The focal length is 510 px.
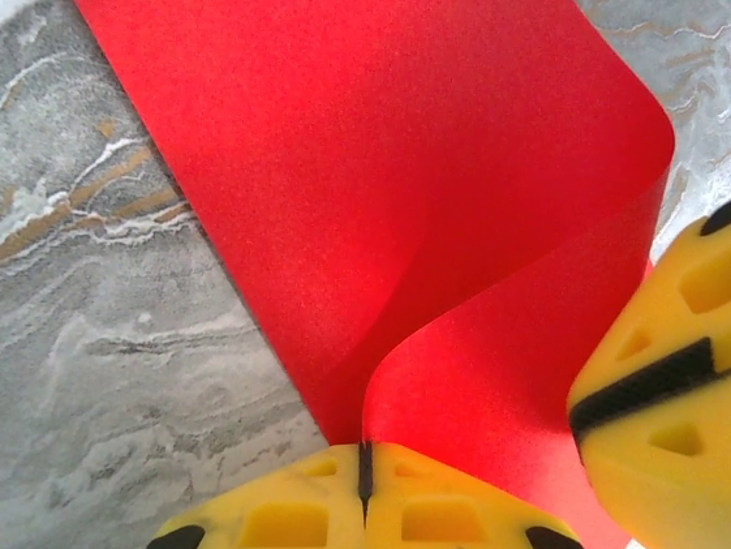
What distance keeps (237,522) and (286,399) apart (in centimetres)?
2.7

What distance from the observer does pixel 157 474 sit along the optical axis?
0.259 feet

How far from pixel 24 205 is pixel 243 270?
0.105ft

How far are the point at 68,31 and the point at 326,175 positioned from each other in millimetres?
43

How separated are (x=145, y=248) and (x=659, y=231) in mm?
126

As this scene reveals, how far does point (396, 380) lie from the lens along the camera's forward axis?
0.095m

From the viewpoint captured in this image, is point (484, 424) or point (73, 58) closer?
point (73, 58)

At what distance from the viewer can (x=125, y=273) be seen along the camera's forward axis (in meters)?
0.076

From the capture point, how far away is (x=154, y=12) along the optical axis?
0.249 ft

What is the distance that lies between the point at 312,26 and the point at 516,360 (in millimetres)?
75

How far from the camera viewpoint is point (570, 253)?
0.114 m

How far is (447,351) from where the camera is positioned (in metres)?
0.100

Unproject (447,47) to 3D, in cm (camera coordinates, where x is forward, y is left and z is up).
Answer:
(10.0, -1.6, 4.4)

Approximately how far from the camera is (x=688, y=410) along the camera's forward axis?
61 mm

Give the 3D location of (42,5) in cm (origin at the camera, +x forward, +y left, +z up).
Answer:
(7.0, 4.5, 3.8)

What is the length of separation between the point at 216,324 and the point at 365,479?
0.111ft

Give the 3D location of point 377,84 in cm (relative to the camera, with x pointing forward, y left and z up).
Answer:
(9.4, -0.2, 3.5)

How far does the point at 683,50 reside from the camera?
0.138 m

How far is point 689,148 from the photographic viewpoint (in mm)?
141

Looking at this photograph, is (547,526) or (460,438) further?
(460,438)

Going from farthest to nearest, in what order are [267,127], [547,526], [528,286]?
1. [528,286]
2. [267,127]
3. [547,526]

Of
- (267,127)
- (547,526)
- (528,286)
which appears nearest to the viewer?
(547,526)

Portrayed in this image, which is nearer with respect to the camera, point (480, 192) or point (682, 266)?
point (682, 266)
